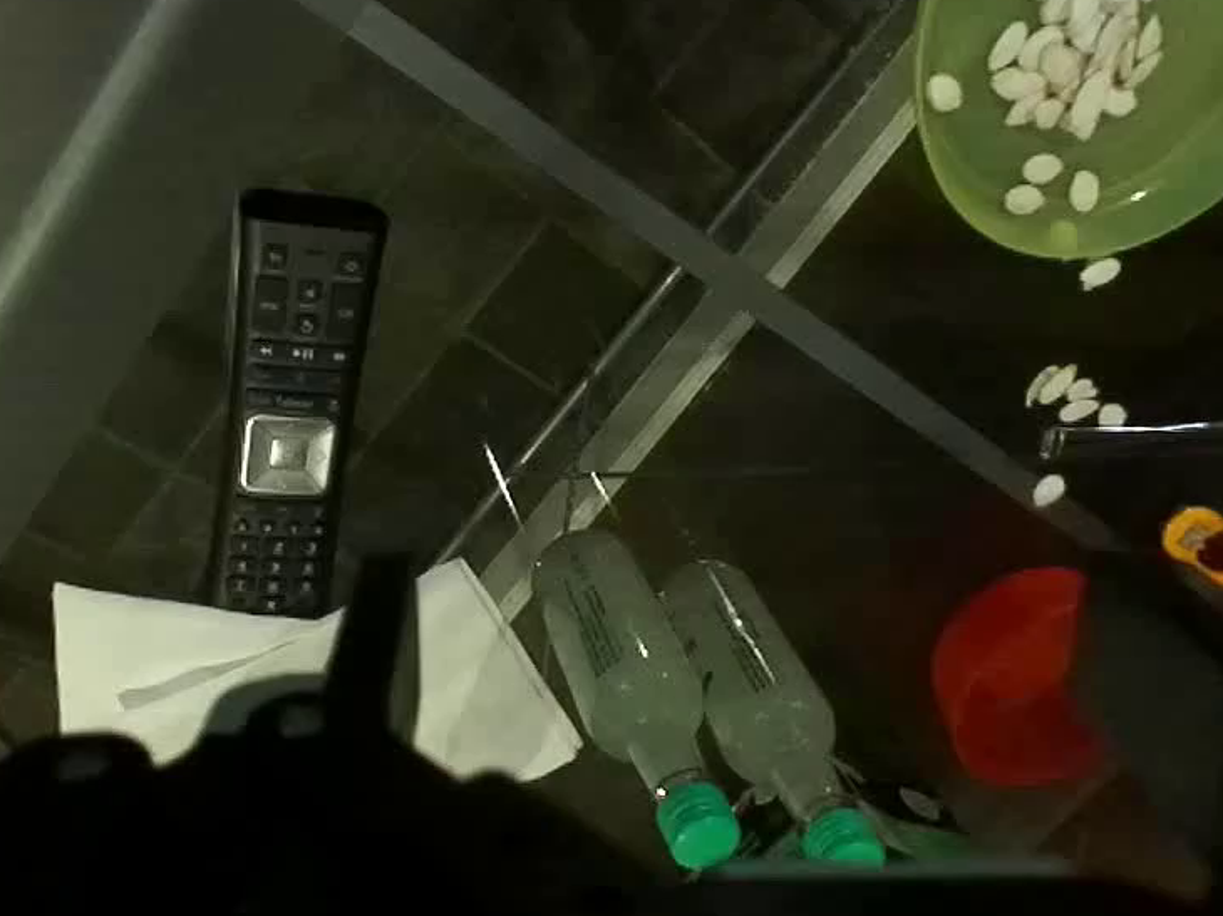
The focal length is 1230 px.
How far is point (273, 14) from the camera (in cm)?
41.9
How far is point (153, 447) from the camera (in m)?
0.487
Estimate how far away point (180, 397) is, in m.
0.479
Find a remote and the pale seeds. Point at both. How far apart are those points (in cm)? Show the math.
Remote: at (294, 402), depth: about 45.3 cm
Pale seeds: at (1084, 25), depth: about 47.0 cm
Offset across the image: about 33.2 cm
Depth offset = 47.0 - 45.3 = 1.7 cm
Distance = sqrt(offset across the image^2 + depth offset^2) = sqrt(33.2^2 + 1.7^2) = 33.2 cm
